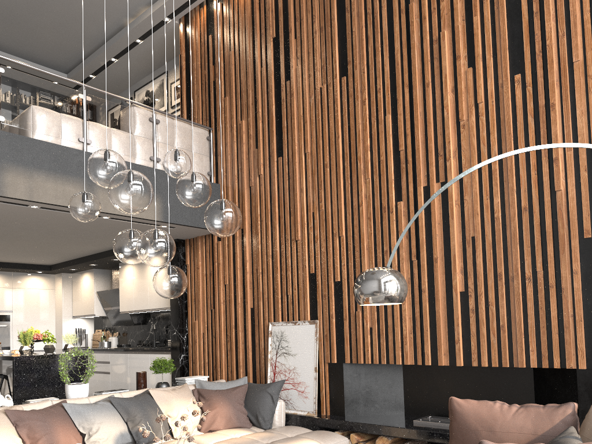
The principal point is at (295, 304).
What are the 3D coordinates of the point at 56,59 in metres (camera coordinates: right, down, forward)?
(-3.97, -4.05, 8.39)

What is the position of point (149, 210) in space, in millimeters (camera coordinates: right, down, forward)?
(-1642, -1050, 5670)

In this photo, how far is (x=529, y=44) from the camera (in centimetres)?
397

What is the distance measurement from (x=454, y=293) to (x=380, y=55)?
8.05ft

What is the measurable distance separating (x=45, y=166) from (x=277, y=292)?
265 centimetres

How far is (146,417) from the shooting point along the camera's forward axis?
4.57 m

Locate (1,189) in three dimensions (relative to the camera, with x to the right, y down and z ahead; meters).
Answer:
(-2.65, -1.03, 4.55)

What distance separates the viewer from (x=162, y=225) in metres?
5.99

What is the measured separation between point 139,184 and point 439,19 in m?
3.38

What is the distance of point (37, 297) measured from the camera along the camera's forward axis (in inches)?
365

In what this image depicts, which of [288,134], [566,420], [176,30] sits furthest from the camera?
[176,30]

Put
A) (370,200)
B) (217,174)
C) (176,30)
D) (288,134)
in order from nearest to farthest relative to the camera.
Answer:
(370,200) → (288,134) → (217,174) → (176,30)

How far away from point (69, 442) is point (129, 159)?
3.15 meters

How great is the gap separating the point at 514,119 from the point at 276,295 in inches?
116

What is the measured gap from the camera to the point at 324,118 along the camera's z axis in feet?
17.5

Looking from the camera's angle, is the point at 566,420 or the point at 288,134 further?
the point at 288,134

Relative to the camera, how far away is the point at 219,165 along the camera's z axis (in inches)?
255

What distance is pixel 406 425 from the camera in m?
4.58

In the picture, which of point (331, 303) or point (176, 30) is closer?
point (331, 303)

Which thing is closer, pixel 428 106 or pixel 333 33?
pixel 428 106

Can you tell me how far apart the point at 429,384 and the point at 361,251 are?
147cm

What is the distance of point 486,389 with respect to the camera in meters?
4.62

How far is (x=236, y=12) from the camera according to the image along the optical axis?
632 cm
